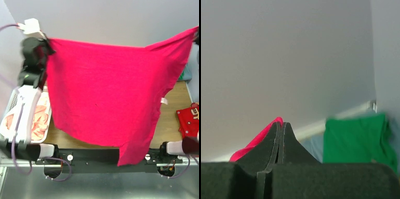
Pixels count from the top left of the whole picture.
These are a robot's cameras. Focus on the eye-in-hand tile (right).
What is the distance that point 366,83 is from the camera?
0.697 metres

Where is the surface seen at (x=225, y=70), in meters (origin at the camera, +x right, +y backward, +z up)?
(-0.202, -0.540, 0.077)

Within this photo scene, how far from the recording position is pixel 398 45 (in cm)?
46.4

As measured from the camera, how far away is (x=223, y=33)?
0.474m

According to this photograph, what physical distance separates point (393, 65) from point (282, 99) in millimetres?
333

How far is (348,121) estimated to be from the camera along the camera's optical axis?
0.666 meters

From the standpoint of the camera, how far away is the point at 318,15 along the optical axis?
0.498 m

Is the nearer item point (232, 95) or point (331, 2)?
point (331, 2)

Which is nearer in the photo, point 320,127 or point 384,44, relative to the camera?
point 384,44

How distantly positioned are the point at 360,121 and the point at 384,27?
0.940 ft

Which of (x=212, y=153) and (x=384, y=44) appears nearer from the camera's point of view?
(x=384, y=44)

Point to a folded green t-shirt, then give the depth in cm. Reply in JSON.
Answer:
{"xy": [357, 138], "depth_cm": 62.1}

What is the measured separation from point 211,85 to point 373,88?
52.9 cm

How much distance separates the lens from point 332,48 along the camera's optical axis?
0.571m

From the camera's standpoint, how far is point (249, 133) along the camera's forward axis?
2.407 feet

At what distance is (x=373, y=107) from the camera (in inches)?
30.06

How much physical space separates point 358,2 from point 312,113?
0.388m

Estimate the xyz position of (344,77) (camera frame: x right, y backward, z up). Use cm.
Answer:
(14.0, -65.7, 6.9)
